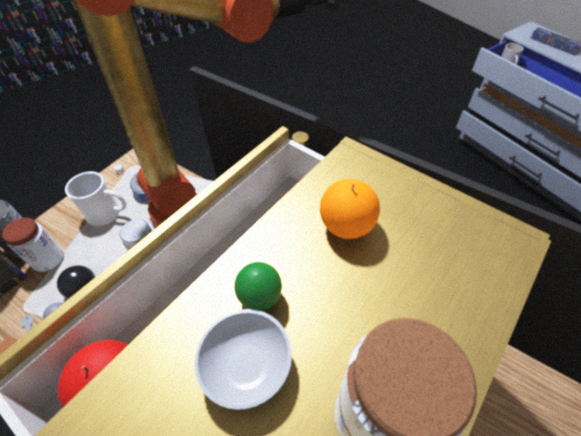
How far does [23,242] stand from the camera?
72.8 cm

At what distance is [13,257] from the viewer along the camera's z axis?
0.83 metres

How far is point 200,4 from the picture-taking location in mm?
573

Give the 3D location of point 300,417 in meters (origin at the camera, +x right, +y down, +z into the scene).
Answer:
(0.009, 0.167, 0.323)

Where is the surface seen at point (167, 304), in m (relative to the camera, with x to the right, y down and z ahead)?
(-0.160, 0.113, 0.502)

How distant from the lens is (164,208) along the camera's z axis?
79.3 centimetres

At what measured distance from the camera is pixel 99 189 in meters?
0.81

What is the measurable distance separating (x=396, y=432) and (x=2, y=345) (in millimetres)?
622

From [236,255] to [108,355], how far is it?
0.16 meters

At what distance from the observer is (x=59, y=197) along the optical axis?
76.31 inches

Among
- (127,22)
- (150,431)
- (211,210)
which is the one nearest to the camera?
(150,431)

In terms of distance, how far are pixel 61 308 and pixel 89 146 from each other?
204.1 centimetres

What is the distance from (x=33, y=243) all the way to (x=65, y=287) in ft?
0.36

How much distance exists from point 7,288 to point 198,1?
667 mm

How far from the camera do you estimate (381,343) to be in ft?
0.74

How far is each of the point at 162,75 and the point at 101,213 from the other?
204.0 cm

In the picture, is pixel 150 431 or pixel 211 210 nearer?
pixel 150 431

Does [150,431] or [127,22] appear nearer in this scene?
[150,431]

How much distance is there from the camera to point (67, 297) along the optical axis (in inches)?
28.78

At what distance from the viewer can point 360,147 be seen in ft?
1.71

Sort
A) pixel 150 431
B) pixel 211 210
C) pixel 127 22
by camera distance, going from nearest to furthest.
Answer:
pixel 150 431 → pixel 211 210 → pixel 127 22

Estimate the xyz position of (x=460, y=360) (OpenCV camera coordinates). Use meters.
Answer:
(0.099, 0.082, 0.219)
